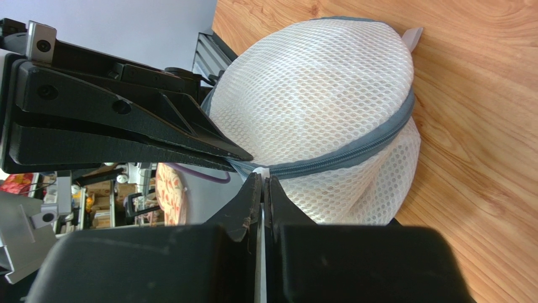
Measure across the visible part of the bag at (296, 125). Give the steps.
Real span: about 11.9 cm
Edge pixels: (223, 133), (410, 115)
Span in pixels = sqrt((410 - 223)^2 + (133 - 115)^2) = 188 px
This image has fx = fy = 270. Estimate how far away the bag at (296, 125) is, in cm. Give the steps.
Distance = focal length * real span / span in pixels = 270 * 11.9 / 188 = 17.1 cm
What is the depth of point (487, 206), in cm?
17.0
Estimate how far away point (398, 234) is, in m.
0.034
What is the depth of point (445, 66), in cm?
19.2
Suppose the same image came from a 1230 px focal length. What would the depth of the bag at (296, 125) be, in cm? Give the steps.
Distance = focal length * real span / span in pixels = 1230 * 11.9 / 188 = 77.9 cm
